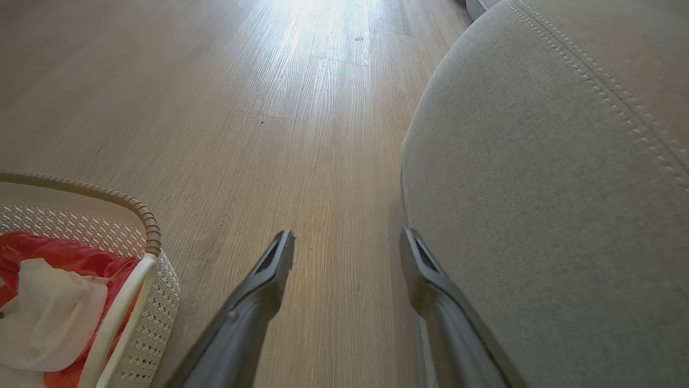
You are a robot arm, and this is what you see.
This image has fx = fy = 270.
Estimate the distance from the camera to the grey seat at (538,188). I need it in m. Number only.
0.167

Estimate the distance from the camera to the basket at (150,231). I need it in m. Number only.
0.241

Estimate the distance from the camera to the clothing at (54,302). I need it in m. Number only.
0.227

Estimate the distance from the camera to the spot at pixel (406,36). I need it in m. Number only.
0.958

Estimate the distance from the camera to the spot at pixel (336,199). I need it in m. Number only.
0.478

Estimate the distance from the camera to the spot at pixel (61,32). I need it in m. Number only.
0.669

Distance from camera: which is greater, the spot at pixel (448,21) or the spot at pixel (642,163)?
spot at pixel (448,21)

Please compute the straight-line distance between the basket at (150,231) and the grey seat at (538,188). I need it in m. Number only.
0.311

